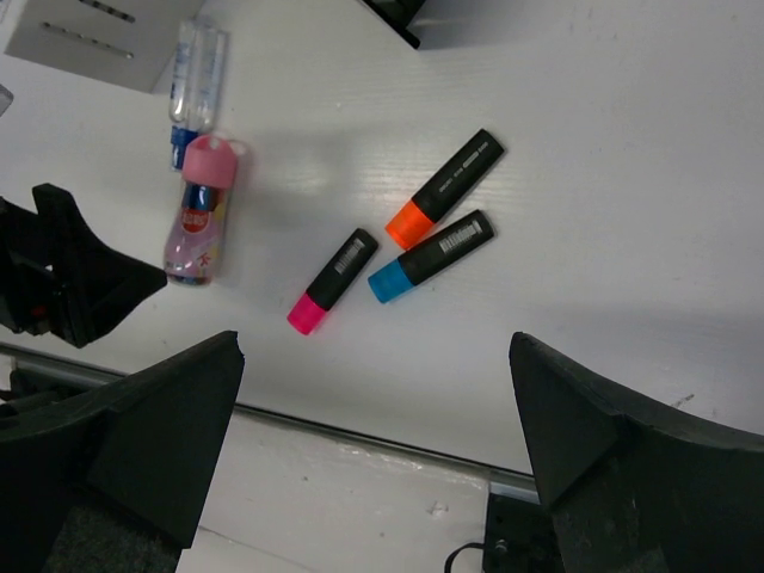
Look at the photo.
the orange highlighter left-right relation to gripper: right
